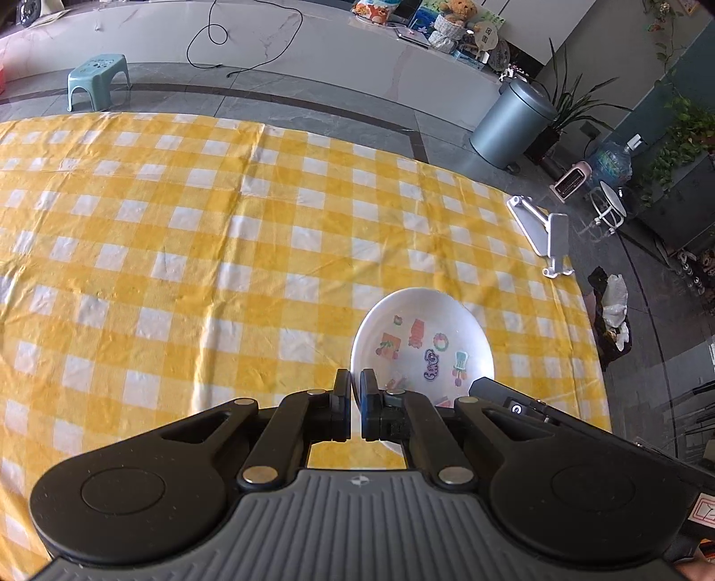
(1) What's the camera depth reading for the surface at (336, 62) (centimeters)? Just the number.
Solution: 113.4
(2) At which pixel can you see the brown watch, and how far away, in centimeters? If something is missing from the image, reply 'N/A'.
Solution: N/A
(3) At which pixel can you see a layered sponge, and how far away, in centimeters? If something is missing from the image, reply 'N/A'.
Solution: N/A
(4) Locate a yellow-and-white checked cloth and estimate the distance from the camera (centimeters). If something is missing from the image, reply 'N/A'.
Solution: (201, 250), 28.5 cm
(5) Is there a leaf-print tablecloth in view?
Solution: nope
